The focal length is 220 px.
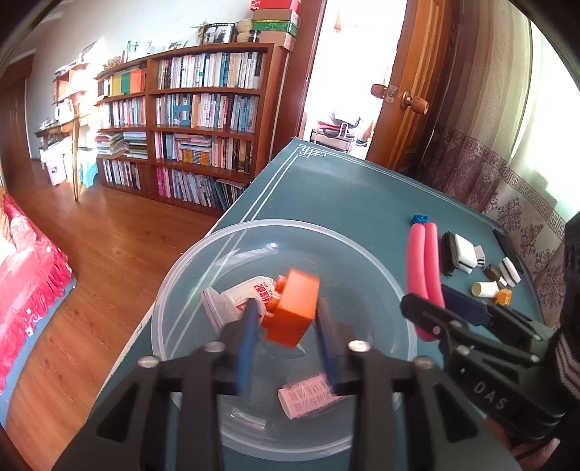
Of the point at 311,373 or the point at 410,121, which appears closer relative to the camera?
the point at 311,373

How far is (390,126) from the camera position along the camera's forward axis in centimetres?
51.2

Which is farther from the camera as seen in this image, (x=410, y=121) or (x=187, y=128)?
(x=187, y=128)

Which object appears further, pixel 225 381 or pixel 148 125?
pixel 148 125

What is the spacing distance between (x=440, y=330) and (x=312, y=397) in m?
0.096

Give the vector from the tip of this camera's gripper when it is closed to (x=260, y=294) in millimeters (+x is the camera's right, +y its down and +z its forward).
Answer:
(-19, 1, 34)

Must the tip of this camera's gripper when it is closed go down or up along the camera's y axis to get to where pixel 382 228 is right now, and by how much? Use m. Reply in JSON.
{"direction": "up", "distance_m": 0.065}

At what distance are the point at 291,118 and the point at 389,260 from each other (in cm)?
112.1

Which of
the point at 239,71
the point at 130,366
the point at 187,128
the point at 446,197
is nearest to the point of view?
the point at 130,366

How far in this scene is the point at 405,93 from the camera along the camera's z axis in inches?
17.49

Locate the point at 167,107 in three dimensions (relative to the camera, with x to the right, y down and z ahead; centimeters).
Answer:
(-72.8, -86.5, 102.4)

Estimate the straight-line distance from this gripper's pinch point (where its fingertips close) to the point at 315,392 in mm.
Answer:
71

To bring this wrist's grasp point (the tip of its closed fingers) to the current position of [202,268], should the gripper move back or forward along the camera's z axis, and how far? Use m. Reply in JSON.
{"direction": "forward", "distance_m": 0.067}

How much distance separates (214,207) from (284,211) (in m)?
1.223

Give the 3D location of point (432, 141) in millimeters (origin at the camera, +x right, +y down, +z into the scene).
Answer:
(681, -493, 783)

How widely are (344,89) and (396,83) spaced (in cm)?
247.4

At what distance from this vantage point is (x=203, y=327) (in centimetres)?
17.3

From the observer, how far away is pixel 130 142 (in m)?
1.201

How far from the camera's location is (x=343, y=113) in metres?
2.444

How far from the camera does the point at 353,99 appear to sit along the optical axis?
230.6cm

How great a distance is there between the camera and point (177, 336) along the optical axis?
6.00 inches

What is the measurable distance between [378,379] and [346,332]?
0.031 meters

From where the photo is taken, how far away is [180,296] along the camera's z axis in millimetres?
171

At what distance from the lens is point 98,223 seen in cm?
116.5

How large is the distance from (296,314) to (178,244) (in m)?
1.248

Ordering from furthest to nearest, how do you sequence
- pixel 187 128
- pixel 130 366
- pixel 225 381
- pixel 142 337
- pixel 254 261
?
1. pixel 187 128
2. pixel 254 261
3. pixel 142 337
4. pixel 130 366
5. pixel 225 381

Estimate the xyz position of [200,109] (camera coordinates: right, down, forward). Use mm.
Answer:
(-483, -783, 1016)
